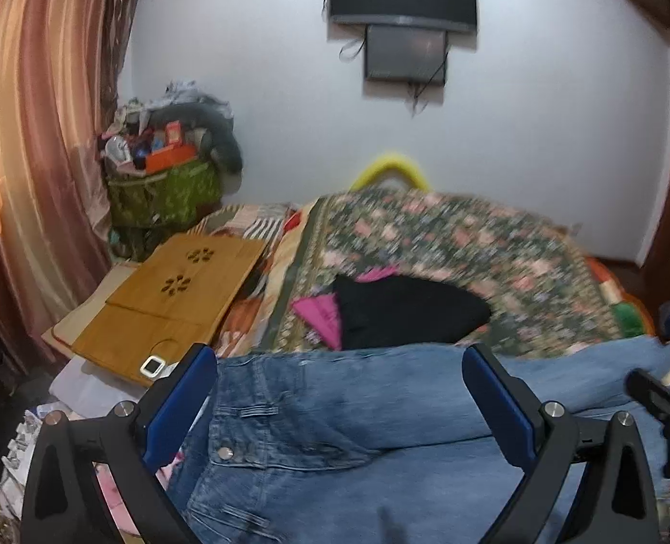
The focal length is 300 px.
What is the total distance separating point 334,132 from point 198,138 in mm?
722

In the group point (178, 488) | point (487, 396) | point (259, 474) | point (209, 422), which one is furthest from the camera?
point (209, 422)

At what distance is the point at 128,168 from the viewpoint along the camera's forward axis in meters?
1.180

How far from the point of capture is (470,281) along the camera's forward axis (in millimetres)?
551

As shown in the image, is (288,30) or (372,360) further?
(288,30)

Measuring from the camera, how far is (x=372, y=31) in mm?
1051

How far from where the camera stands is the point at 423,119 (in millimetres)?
1332

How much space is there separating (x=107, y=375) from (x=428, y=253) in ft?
2.665

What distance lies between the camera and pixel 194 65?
1276 mm

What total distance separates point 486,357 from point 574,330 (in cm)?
51.9

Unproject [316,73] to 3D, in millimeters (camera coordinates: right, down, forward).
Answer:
(-100, -1018, 1273)

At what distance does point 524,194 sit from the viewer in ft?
4.721

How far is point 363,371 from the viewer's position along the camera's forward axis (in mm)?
367

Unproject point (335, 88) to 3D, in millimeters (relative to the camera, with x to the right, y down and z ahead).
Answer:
(-3, -936, 1309)

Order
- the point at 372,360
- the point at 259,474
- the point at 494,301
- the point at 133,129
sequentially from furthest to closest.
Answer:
1. the point at 133,129
2. the point at 494,301
3. the point at 372,360
4. the point at 259,474

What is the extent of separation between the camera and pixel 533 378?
313 millimetres

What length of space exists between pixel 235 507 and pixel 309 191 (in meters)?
1.594

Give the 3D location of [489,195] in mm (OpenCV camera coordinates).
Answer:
(883, -435, 1489)

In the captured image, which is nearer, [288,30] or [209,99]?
[288,30]

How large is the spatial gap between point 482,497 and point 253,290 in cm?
65.7

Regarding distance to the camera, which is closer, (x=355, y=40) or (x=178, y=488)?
(x=178, y=488)

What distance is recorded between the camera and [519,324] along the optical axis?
434 mm

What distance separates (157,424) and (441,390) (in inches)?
12.39
